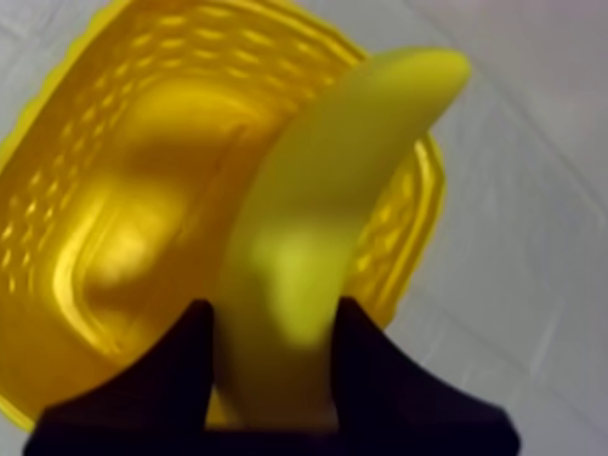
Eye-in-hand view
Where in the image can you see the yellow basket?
(101,231)
